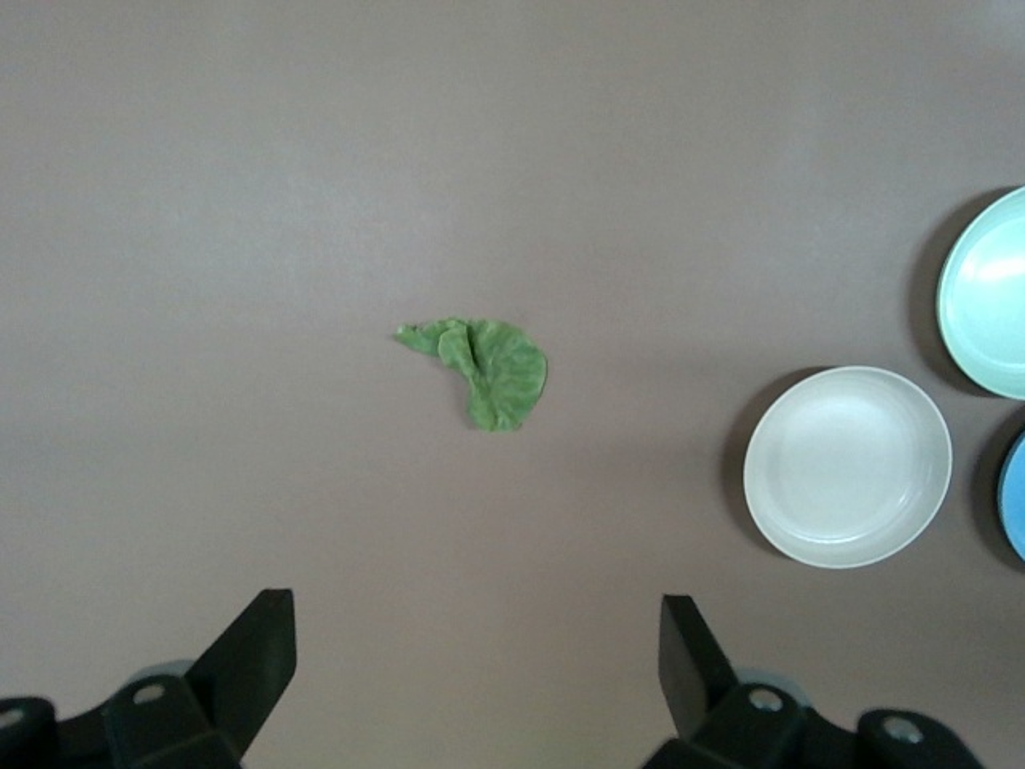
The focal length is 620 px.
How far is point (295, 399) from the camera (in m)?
0.600
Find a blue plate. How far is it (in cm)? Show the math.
Location: (980, 297)
Edges: (980, 213), (980, 385)
Apparent size = 385 − 213 = 172 px
Real size ≈ 15.7 cm
Distance = focal length × real size ÷ apparent size = 620 × 15.7 ÷ 172 = 56.6 cm
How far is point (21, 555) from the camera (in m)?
0.625
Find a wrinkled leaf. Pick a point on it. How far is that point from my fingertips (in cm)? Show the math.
Where the fingertips would meet: at (478, 626), depth ≈ 16.4 cm
Wrinkled leaf: at (503, 367), depth ≈ 58.8 cm
Forward = object depth − fingertip depth = 58.8 − 16.4 = 42.4 cm
Right of the fingertips ≈ -0.3 cm
Down from the fingertips ≈ -8.5 cm
Straight-line distance = √(forward² + right² + down²) = √(42.4² + (-0.3)² + (-8.5)²) = 43.2 cm
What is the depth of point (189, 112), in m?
0.559
